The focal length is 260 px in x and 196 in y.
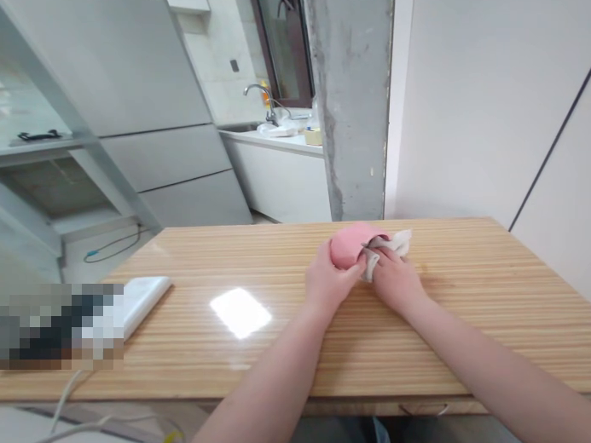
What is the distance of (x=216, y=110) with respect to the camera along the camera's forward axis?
2591mm

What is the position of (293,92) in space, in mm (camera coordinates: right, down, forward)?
(-3, -1225, 1929)

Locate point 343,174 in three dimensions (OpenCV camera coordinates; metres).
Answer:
(0.168, -0.218, 0.904)

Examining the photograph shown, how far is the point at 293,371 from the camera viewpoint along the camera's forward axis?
11.64 inches

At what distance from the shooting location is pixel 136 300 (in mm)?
503

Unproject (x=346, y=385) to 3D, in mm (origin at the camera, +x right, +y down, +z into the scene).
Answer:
(61, 261, 309)

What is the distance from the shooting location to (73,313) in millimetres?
502

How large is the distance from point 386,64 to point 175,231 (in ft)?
2.39

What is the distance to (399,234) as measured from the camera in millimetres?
425

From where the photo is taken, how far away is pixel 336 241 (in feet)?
1.30

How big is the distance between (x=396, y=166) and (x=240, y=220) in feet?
4.45

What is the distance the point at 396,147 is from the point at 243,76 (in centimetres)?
189.0

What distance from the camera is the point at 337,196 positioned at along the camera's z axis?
101.4 cm

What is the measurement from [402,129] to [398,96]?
10.3 centimetres

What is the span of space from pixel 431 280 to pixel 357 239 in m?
0.19

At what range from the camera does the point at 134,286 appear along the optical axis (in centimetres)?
54.5

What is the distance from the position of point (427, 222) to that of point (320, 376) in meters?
0.48

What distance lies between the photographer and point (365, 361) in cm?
32.9
